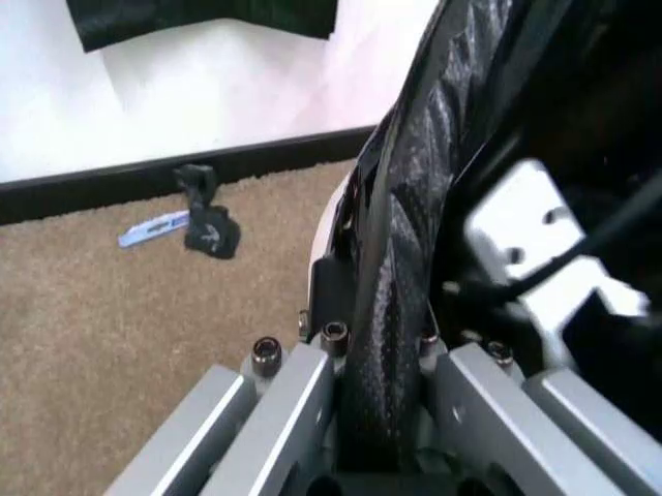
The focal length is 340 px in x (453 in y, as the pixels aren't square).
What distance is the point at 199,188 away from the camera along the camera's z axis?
0.540 meters

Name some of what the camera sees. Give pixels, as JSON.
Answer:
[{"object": "round cream-white bin", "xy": [329, 221]}]

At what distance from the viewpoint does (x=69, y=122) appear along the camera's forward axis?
0.430 meters

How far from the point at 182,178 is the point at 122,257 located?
126mm

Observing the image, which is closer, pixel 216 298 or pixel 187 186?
pixel 216 298

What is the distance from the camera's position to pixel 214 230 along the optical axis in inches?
20.52

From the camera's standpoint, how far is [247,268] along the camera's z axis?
0.508m

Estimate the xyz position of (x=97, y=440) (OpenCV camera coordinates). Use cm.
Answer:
(-25.0, 15.4, 35.6)

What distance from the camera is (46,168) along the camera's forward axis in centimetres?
45.1

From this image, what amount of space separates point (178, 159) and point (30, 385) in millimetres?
285

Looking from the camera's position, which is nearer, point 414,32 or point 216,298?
point 216,298

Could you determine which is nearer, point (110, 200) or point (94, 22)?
point (94, 22)

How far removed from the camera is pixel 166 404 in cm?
38.8

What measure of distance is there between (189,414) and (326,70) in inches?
20.99

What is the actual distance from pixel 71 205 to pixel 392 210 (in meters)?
0.566

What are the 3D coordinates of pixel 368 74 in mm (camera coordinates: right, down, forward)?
(68, -230, 584)

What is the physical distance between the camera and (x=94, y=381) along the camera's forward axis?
0.386 metres

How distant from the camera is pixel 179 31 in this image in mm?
421
